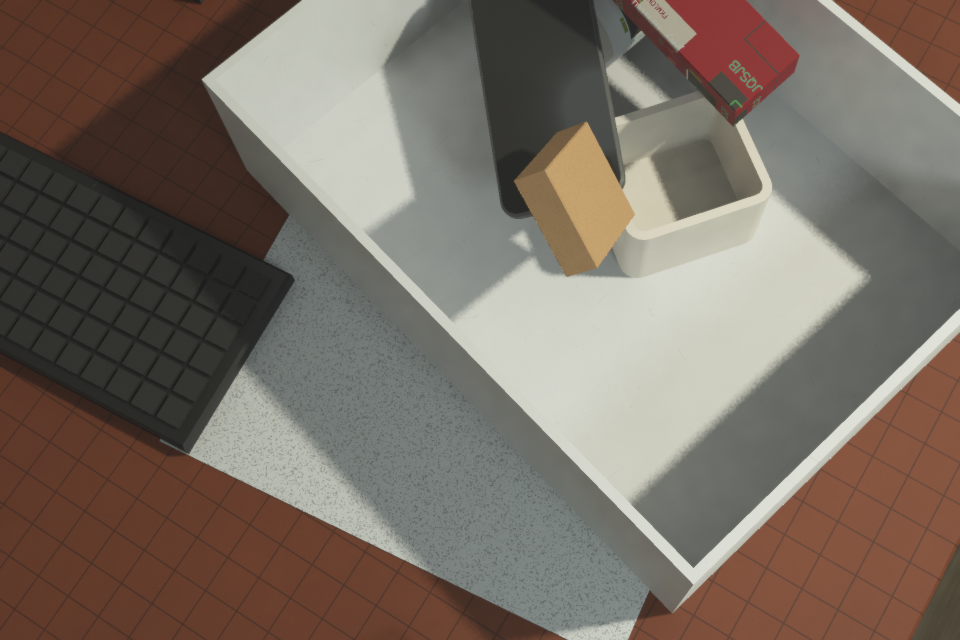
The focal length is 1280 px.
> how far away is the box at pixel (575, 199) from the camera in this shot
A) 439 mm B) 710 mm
B)
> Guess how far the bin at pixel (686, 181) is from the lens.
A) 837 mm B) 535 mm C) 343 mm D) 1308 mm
A)
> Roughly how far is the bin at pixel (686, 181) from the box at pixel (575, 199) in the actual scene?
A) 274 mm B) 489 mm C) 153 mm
C)
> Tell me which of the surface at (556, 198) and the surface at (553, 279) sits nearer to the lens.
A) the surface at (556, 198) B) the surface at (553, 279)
A)
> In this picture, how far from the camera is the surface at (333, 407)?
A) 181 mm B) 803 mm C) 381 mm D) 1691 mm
B)
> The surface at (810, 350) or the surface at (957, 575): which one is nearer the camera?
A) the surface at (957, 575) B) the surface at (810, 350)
B)
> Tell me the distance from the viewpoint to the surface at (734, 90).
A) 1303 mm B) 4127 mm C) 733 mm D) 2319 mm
C)
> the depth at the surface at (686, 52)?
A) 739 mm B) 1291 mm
A)
